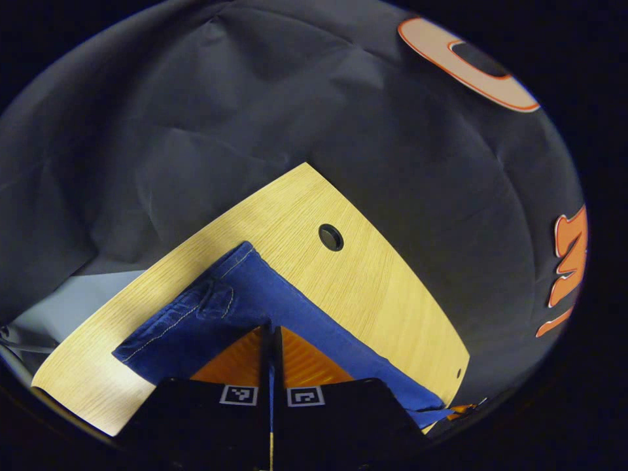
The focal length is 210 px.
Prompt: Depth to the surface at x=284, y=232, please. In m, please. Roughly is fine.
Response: 0.31 m

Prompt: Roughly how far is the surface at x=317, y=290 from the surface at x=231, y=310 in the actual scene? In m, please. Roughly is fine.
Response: 0.14 m

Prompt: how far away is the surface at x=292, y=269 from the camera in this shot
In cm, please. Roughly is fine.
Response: 29 cm

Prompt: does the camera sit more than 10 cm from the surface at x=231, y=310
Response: Yes

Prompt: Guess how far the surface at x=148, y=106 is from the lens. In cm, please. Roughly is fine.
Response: 25 cm

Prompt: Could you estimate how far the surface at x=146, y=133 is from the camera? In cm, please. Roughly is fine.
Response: 30 cm

